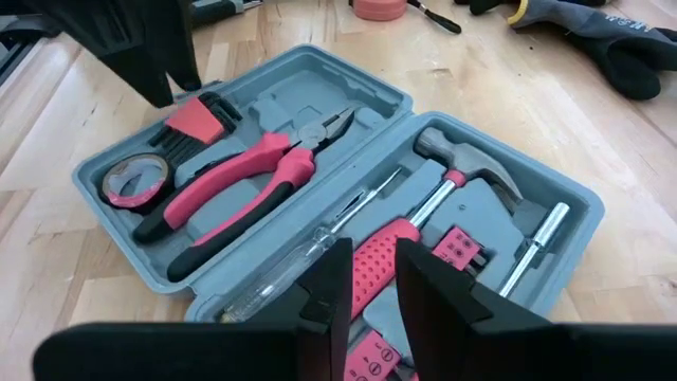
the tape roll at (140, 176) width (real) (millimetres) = 41
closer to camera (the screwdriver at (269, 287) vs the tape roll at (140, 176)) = screwdriver
